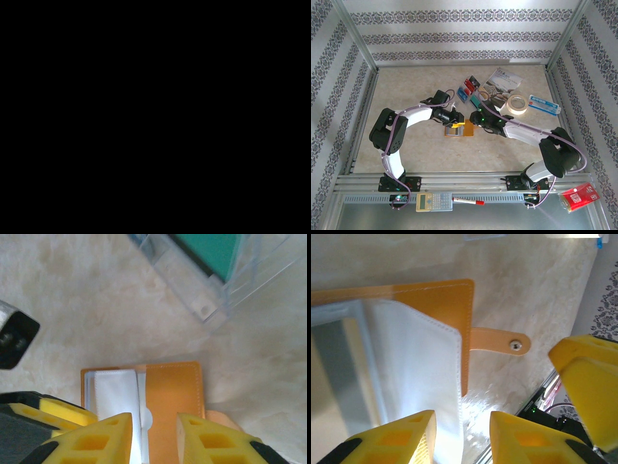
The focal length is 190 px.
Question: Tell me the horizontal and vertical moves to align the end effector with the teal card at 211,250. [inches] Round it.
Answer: 1 to the right, 3 up

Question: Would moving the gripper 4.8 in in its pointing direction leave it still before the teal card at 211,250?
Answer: no

